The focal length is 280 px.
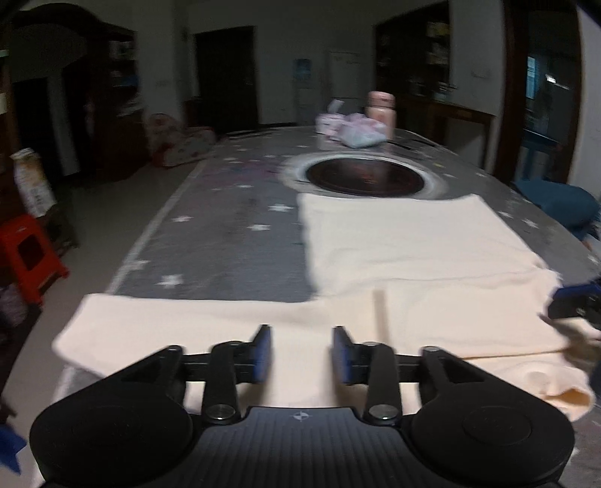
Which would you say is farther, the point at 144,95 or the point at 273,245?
the point at 144,95

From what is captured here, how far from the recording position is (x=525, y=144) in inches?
78.88

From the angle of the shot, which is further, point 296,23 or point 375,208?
point 296,23

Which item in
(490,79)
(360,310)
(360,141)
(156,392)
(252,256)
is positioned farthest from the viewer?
(490,79)

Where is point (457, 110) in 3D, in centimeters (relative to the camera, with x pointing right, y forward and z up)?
(126.1, 178.6, 124.8)

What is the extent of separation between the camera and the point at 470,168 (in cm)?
56.8

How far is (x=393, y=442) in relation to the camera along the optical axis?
4.9cm

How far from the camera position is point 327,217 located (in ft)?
1.064

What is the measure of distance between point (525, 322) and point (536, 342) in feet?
0.078

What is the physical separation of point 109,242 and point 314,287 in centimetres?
199.3

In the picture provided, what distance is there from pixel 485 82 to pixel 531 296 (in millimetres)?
2725

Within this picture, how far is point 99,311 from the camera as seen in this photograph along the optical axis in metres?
0.197

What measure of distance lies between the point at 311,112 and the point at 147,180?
2.978m

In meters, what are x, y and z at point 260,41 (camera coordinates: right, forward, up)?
(-0.706, 3.529, 3.681)

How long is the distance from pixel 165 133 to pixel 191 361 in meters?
4.209

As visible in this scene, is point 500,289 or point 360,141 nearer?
point 500,289

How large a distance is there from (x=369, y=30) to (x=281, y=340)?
212.53 inches

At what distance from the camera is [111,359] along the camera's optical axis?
164mm

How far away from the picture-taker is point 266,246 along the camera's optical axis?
297mm

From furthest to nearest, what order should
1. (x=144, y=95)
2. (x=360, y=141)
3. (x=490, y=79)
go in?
1. (x=144, y=95)
2. (x=490, y=79)
3. (x=360, y=141)

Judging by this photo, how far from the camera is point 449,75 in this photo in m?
2.221

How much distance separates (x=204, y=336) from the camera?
186mm

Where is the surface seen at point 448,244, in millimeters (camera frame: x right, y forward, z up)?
(161, 281, 21)
